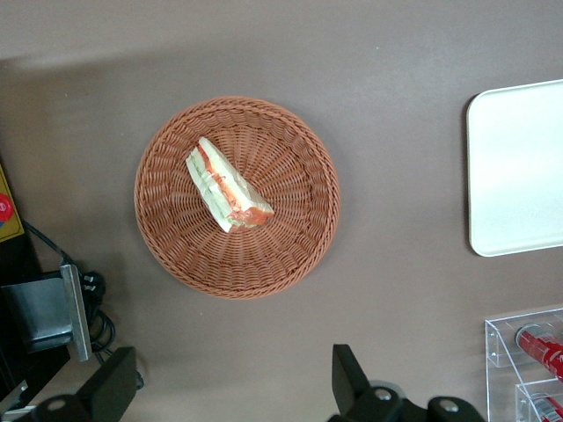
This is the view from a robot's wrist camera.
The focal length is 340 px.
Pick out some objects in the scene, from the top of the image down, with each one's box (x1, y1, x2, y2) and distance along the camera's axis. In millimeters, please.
white tray: [467, 80, 563, 257], 530 mm
brown wicker basket: [135, 97, 340, 299], 512 mm
wrapped sandwich: [186, 137, 274, 233], 427 mm
red emergency stop button: [0, 193, 14, 222], 498 mm
clear acrylic rack: [485, 307, 563, 422], 631 mm
red soda can: [515, 324, 563, 381], 569 mm

